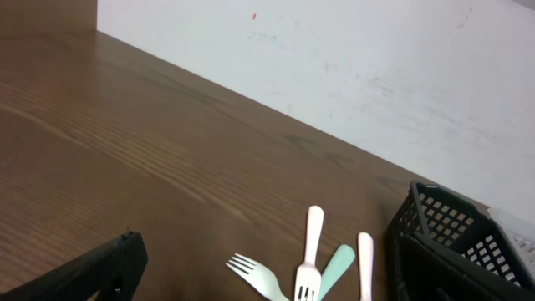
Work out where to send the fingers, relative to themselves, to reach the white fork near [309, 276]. Should be 4.5 cm to the right, 18.5 cm down and 13.8 cm forward.
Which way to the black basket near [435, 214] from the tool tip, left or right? For the black basket near [435, 214], it's right.
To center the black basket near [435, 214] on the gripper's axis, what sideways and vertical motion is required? In the tool frame, pointing the fingers straight at the black basket near [435, 214] calls for a shift of 23.1 cm to the right and 17.3 cm down.
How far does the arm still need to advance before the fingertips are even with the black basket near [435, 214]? Estimated 22.8 cm.
